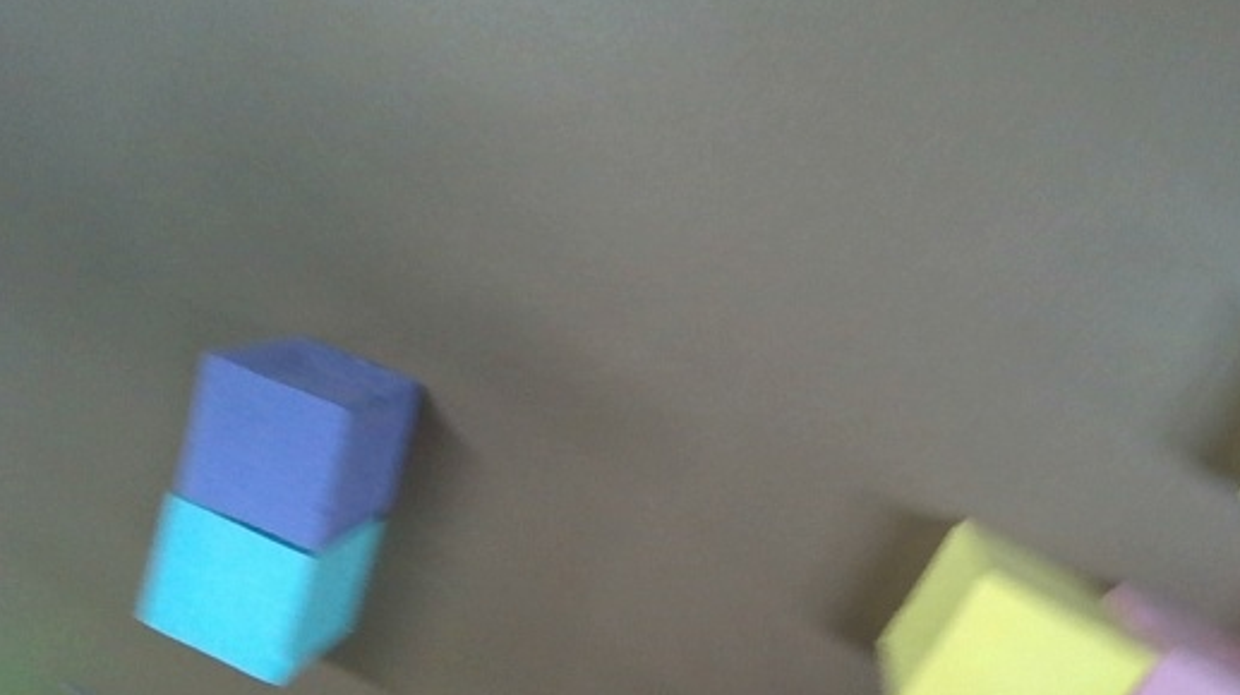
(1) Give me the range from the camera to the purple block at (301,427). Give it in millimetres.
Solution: The camera is 338 millimetres from the purple block at (301,427).
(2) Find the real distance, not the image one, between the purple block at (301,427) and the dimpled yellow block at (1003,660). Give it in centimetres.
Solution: They're about 26.1 centimetres apart.
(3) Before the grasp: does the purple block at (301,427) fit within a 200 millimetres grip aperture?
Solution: yep
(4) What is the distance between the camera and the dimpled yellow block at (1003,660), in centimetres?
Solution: I'd say 31.3 centimetres.
